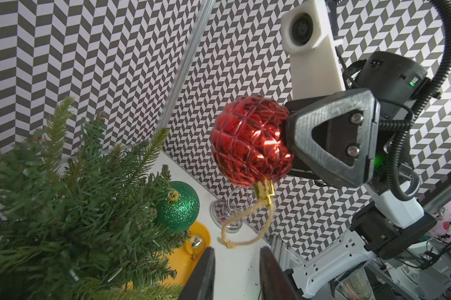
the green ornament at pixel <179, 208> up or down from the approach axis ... down
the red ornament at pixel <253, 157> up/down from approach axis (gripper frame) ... up: 3.8 cm
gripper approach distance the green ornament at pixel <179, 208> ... 8.6 cm
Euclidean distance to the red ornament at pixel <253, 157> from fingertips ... 4.9 cm
